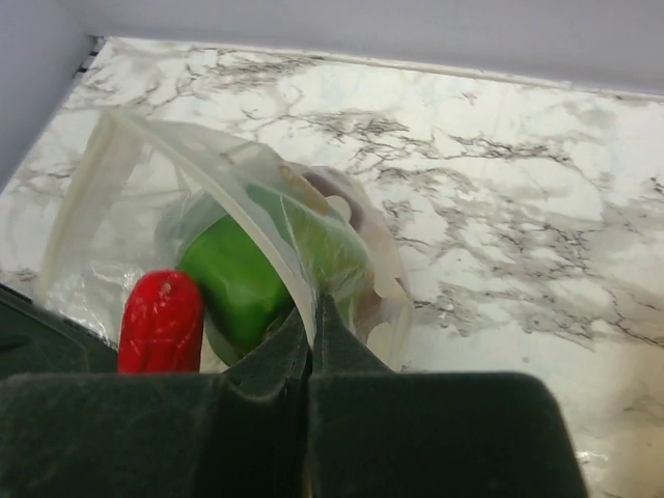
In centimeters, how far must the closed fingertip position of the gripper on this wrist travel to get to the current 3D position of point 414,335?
18.7

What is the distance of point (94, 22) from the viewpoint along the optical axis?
549 millimetres

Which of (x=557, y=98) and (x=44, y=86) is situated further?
(x=44, y=86)

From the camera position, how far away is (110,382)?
34mm

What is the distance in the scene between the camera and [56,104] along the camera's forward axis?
0.54 meters

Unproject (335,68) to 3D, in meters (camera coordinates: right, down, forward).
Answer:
(0.001, -0.197, 0.439)

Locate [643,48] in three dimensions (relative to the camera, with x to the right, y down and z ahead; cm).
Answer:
(25.3, -16.6, 33.1)

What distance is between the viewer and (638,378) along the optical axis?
275 millimetres

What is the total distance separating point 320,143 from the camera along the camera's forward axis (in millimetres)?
405

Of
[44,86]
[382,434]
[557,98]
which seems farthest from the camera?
[44,86]

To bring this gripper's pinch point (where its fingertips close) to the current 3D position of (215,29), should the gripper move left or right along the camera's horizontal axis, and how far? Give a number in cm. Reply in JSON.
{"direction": "left", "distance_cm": 13.9}

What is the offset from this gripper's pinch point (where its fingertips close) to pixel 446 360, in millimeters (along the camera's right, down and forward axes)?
(90, 62, 156)

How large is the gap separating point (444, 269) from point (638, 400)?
0.511ft

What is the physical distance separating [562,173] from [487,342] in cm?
16.0

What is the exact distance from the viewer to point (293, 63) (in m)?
0.46

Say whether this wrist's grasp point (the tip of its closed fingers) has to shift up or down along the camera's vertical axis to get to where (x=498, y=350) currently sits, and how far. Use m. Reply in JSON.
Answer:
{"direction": "down", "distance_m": 0.054}

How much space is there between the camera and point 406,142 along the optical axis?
1.261 ft

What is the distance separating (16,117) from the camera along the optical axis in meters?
0.52

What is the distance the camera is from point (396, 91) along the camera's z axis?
1.345ft

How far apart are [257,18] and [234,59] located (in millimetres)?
54

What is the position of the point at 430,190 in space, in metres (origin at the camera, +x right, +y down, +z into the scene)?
(0.084, -0.054, 0.361)

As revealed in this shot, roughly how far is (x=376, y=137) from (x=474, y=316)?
192 mm

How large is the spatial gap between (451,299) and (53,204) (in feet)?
1.43

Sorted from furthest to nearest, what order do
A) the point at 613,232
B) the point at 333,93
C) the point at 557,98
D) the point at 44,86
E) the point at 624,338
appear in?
the point at 44,86 → the point at 333,93 → the point at 557,98 → the point at 613,232 → the point at 624,338

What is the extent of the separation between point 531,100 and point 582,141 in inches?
2.40

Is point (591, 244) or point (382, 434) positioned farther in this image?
point (591, 244)

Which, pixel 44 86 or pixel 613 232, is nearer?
pixel 613 232
